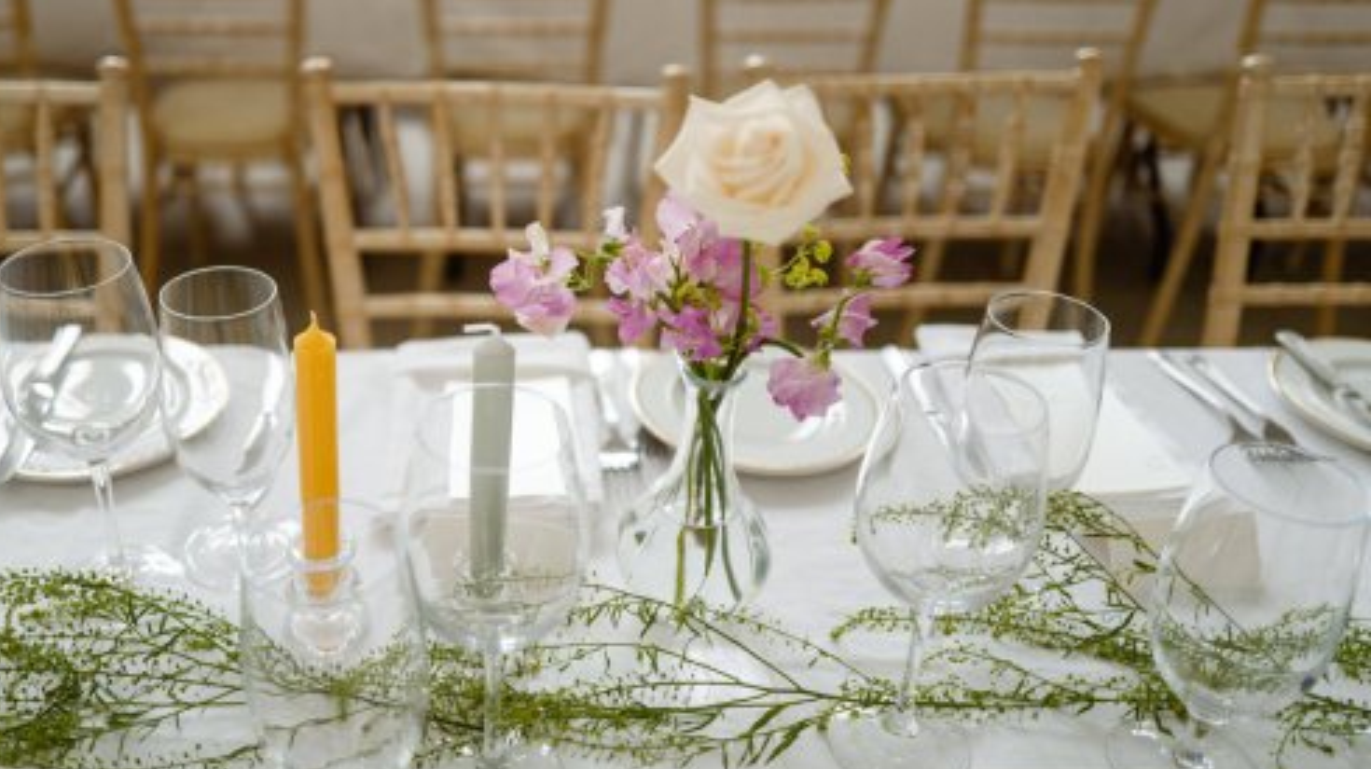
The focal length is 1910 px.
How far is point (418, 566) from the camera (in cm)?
89.0
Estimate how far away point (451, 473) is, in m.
0.891
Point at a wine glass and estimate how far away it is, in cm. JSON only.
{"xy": [941, 546], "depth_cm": 95.6}
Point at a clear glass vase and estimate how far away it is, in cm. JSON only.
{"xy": [698, 510], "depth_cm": 103.3}
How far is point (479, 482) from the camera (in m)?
0.891
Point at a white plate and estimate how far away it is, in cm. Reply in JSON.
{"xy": [135, 454], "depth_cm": 118.8}
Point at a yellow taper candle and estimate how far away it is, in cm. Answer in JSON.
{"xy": [317, 440], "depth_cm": 99.2}
